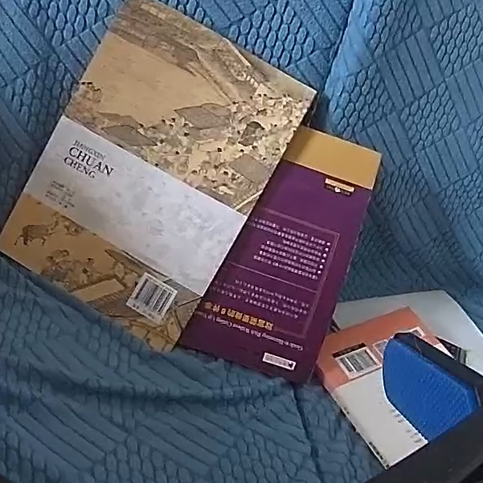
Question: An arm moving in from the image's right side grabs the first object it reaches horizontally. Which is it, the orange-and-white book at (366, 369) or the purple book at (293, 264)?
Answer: the orange-and-white book

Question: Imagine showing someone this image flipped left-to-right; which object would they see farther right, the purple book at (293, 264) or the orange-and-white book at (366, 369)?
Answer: the purple book

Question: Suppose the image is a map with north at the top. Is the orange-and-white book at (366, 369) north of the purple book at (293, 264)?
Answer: no

